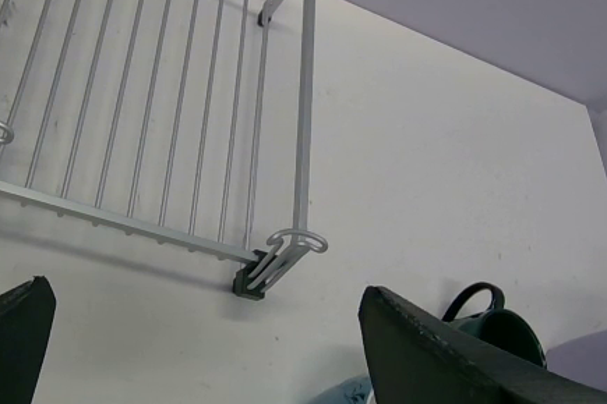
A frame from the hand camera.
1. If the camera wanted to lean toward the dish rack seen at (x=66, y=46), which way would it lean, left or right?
left
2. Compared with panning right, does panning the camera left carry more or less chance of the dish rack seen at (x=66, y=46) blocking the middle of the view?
more
